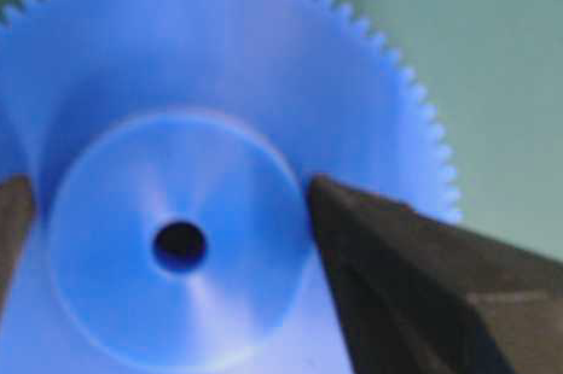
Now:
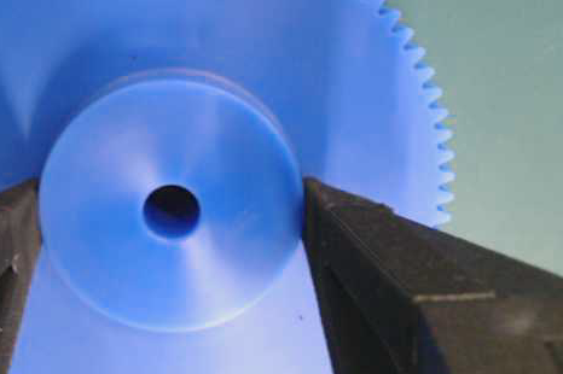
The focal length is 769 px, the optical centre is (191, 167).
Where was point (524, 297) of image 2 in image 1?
on the gripper
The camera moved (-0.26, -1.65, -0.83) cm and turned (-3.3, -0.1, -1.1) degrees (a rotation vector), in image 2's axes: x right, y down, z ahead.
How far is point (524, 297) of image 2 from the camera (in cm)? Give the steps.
In image 1: it moves with the camera, so can't triangulate
Estimated depth: about 9.7 cm
